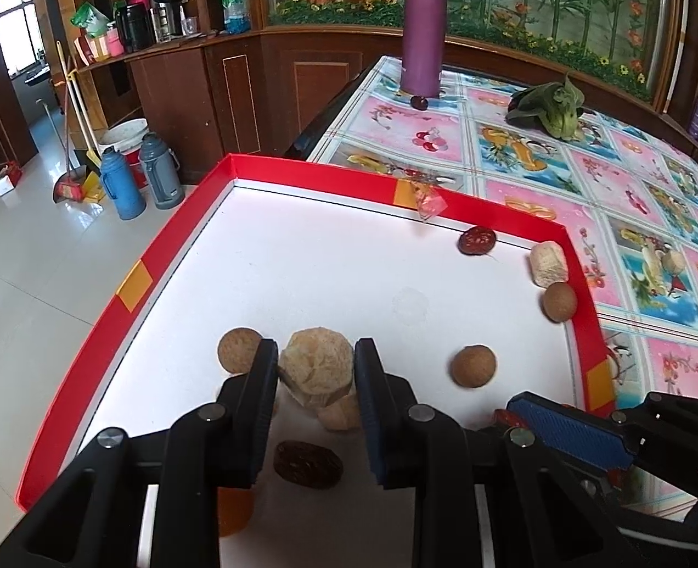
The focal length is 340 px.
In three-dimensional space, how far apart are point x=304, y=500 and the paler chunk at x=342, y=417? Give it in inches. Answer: 1.6in
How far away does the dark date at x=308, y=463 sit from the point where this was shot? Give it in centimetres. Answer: 11.6cm
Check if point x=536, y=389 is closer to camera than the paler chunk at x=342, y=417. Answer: Nope
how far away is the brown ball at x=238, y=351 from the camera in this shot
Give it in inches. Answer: 5.5in
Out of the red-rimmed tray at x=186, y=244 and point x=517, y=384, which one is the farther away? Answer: The red-rimmed tray at x=186, y=244
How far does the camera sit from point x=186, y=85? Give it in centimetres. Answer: 109.6cm
